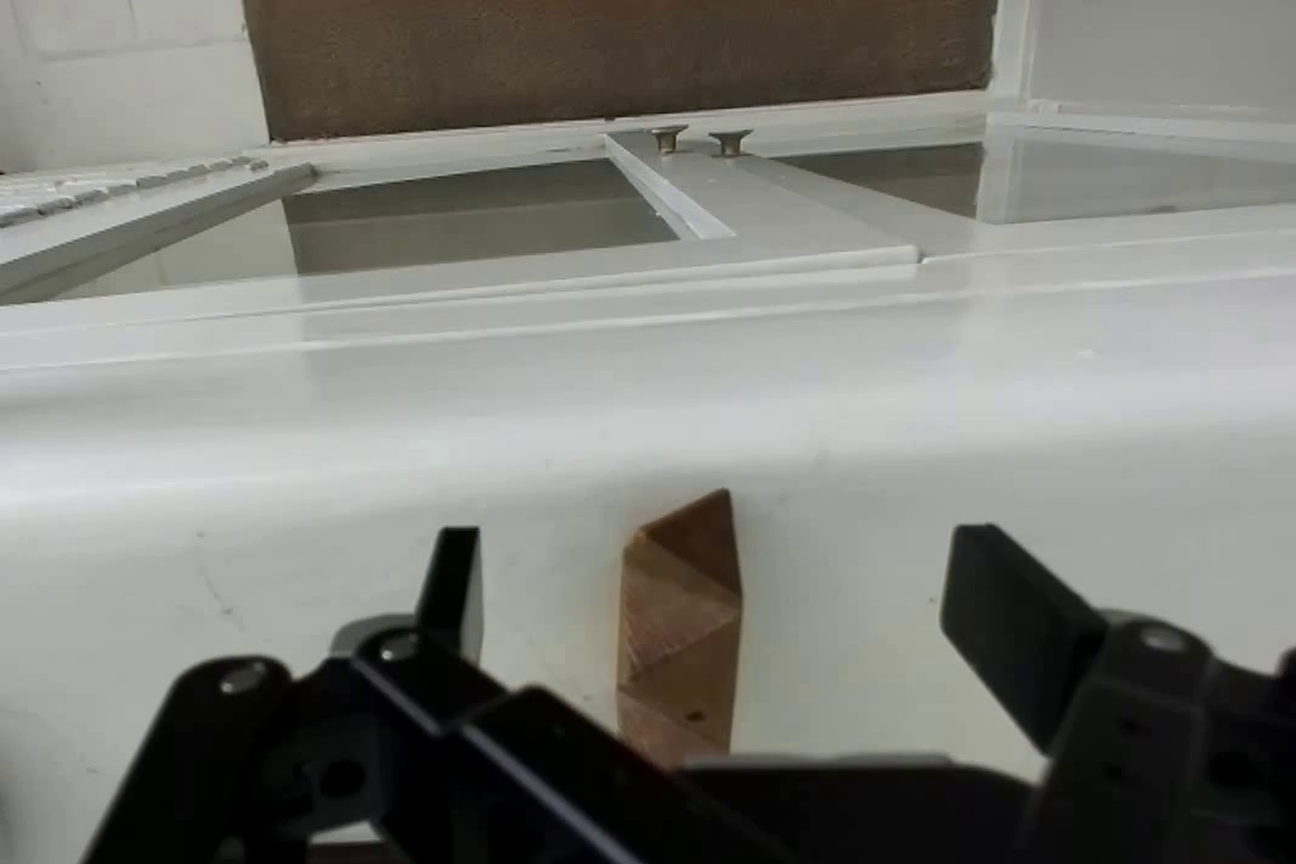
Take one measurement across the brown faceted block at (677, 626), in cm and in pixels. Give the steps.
Actual span ≈ 2.3 cm
Opposite edges: (620, 625), (740, 629)
Span in pixels = √((740 − 620)² + (629 − 625)²) = 120 px
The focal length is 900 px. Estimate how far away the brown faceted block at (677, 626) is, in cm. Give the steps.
Distance from the camera = focal length × actual span ÷ span in pixels = 900 × 2.3 ÷ 120 = 17.2 cm
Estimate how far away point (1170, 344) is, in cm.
19.6
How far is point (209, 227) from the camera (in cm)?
77.5
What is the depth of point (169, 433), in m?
0.191
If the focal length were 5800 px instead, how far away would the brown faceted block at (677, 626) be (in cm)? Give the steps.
Distance from the camera = focal length × actual span ÷ span in pixels = 5800 × 2.3 ÷ 120 = 111.2 cm
